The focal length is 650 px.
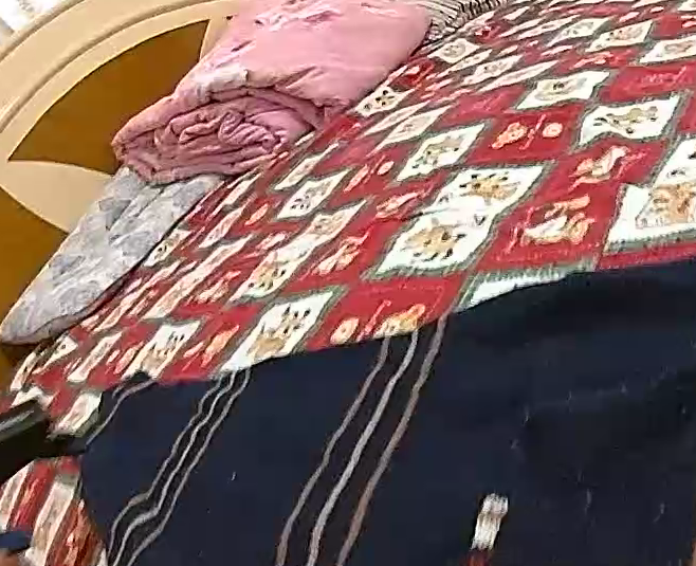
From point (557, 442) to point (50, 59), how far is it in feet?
4.465

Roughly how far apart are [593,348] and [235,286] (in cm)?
43.4

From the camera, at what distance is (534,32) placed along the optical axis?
3.072 ft

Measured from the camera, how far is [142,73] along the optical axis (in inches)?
53.60

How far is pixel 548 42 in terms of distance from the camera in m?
0.839

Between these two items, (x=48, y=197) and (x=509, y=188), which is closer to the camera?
(x=509, y=188)

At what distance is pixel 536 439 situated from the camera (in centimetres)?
22.3

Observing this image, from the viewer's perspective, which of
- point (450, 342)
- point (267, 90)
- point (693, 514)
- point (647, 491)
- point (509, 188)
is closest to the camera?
point (693, 514)

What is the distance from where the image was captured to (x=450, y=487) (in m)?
0.231

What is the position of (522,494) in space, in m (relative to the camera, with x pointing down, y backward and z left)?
(0.071, -0.205, -0.057)

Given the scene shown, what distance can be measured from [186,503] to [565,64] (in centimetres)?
60.0

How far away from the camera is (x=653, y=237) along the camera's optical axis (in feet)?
1.025

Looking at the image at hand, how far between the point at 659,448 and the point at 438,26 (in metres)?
1.424

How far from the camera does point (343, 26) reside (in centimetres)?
123.8

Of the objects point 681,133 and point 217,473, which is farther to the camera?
point 681,133

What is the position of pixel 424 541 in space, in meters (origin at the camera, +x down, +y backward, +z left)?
(0.090, -0.214, -0.025)

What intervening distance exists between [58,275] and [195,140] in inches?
13.60

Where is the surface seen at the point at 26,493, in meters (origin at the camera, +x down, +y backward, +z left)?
(0.186, -0.589, 0.344)

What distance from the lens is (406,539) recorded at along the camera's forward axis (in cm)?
22.1

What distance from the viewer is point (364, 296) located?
1.423ft

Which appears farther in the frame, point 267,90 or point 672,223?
point 267,90

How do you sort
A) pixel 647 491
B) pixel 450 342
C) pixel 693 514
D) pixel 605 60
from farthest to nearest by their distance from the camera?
pixel 605 60 → pixel 450 342 → pixel 647 491 → pixel 693 514

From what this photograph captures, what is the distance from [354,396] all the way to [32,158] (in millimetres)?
1147
